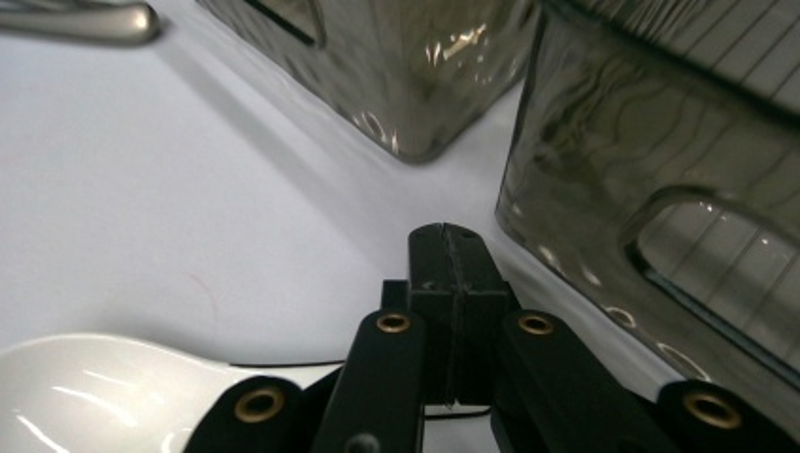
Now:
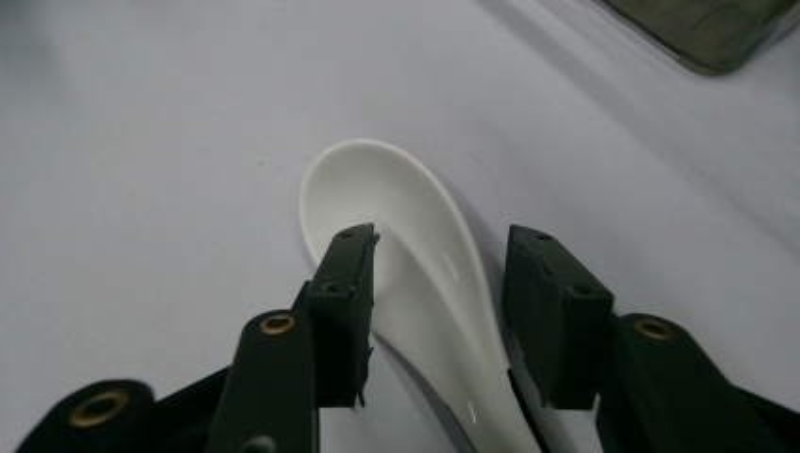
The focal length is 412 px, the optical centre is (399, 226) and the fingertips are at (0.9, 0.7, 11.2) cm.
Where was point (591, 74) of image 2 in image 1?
[314, 176]
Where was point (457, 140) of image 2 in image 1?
[183, 264]
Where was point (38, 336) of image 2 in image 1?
out of view
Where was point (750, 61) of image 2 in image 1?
[449, 148]
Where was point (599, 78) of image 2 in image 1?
[321, 179]
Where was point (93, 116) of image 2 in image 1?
out of view
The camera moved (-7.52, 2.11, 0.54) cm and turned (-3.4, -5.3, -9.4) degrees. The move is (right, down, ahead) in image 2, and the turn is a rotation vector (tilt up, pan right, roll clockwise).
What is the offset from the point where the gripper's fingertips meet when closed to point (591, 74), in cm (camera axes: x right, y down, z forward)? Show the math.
In image 1: (314, 176)
Lens distortion: small
Corrected for the turn = (314, 176) rotated by (3.4, 5.3, 9.4) degrees = (364, 142)
Parallax in x = 364 - 591 = -227 px
Pixels from centre = 364 - 399 = -35 px
Depth = (focal length × move right - pixels from centre × move ahead) / parallax = (412 × (-7.52) - (-35) × 0.54) / (-227) = (-3098.24 - (-18.9)) / (-227) = -3079.34 / (-227) = 13.6 cm
Right of the camera = (x - centre x) × depth / focal length = (591 - 399) × 13.6 / 412 = 6.3 cm
Down from the camera = (y - centre y) × depth / focal length = (74 - 226) × 13.6 / 412 = -5.0 cm
From the fingertips = (right, down, depth) - fingertips = (6.3, -5.0, 13.6) - (0.9, 0.7, 11.2) = (5.4, -5.7, 2.4) cm
Between the fingers? no
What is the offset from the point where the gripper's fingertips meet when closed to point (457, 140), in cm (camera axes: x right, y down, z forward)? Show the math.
In image 1: (183, 264)
Lens distortion: small
Corrected for the turn = (183, 264) rotated by (3.4, 5.3, 9.4) degrees = (228, 207)
Parallax in x = 228 - 457 = -229 px
Pixels from centre = 228 - 399 = -171 px
Depth = (focal length × move right - pixels from centre × move ahead) / parallax = (412 × (-7.52) - (-171) × 0.54) / (-229) = (-3098.24 - (-92.34)) / (-229) = -3005.9 / (-229) = 13.1 cm
Right of the camera = (x - centre x) × depth / focal length = (457 - 399) × 13.1 / 412 = 1.8 cm
Down from the camera = (y - centre y) × depth / focal length = (140 - 226) × 13.1 / 412 = -2.7 cm
From the fingertips = (right, down, depth) - fingertips = (1.8, -2.7, 13.1) - (0.9, 0.7, 11.2) = (0.9, -3.4, 1.9) cm
Between the fingers? no
